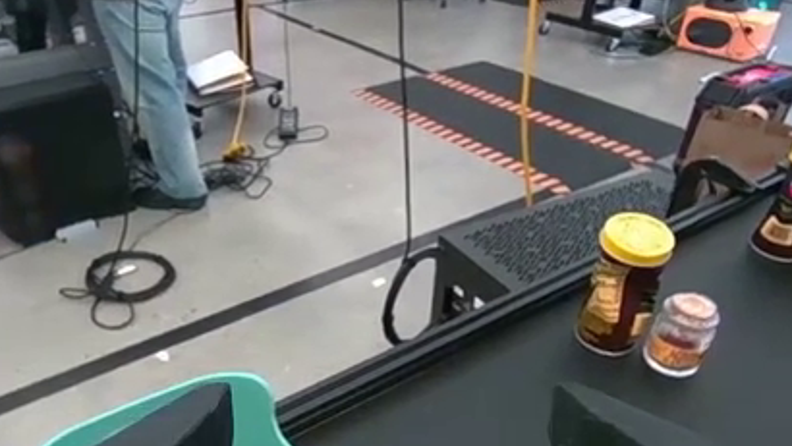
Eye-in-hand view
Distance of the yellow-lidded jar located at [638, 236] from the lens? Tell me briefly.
Somewhere near 0.455 meters.
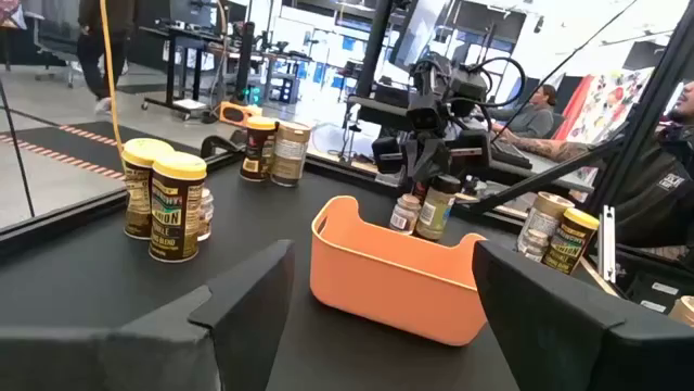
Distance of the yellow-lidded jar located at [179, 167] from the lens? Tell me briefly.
Somewhere near 0.342 meters.
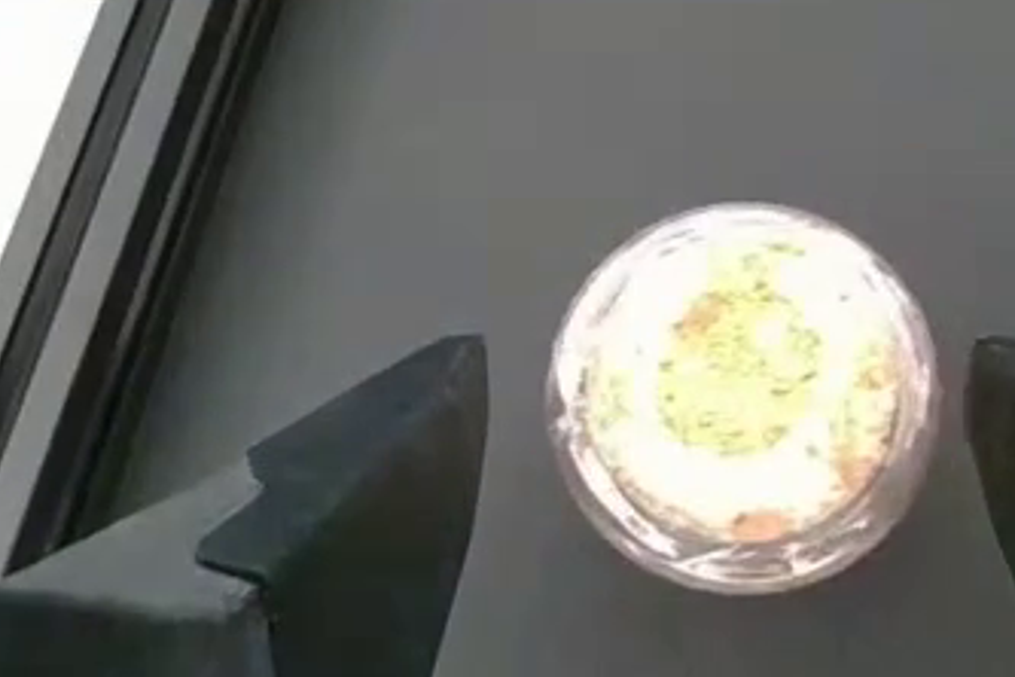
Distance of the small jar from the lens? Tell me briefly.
Somewhere near 0.096 meters.
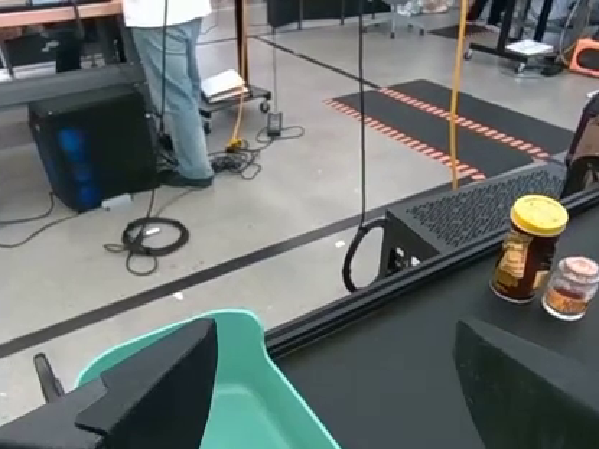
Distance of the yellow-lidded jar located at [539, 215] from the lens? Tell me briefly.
Somewhere near 0.447 meters.
